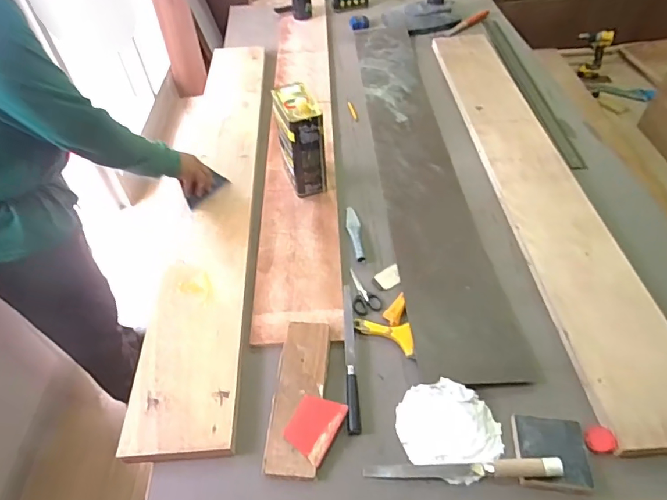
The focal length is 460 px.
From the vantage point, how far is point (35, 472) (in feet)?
4.448

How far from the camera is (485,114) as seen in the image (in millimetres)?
1436

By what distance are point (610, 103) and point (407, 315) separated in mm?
2169

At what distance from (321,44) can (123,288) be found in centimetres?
151.4

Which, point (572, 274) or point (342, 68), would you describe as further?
point (342, 68)

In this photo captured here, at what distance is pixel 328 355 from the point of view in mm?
936

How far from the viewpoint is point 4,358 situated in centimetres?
134.2

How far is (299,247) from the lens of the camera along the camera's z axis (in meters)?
1.126

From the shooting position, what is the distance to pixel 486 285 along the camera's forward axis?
997 mm

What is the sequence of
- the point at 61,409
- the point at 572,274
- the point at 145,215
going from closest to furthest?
the point at 572,274 → the point at 61,409 → the point at 145,215

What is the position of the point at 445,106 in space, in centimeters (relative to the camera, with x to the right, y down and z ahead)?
(36.8, -47.3, 150.7)

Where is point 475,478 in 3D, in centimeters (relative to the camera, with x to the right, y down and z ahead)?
(23.6, 37.9, 76.4)

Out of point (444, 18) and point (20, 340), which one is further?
point (444, 18)

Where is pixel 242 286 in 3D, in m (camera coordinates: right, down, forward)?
(-0.209, 0.083, 1.044)

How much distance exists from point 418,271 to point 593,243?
1.309 ft

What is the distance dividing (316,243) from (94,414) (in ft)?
3.179

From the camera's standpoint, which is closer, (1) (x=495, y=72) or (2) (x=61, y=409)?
(2) (x=61, y=409)

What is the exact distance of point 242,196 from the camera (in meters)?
1.254

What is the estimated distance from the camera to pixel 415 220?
1180 millimetres

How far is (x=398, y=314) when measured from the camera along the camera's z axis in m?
0.987

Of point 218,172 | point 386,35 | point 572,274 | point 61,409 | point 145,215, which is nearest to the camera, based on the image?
point 572,274

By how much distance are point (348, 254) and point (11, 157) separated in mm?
736

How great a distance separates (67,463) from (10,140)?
3.337 ft
